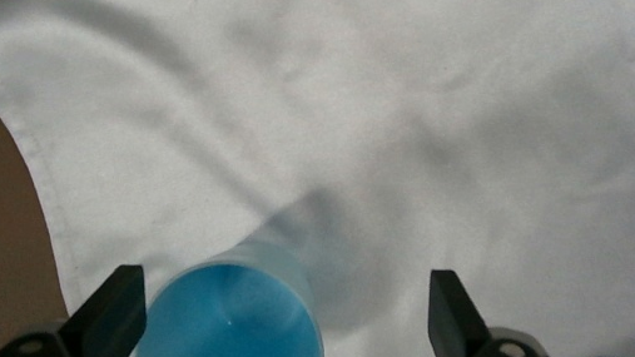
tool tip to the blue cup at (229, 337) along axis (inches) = 3.6
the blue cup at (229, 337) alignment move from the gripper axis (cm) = 3.8 to the left and 7.0 down
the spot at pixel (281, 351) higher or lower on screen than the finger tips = lower
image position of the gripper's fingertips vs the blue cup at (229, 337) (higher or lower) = higher
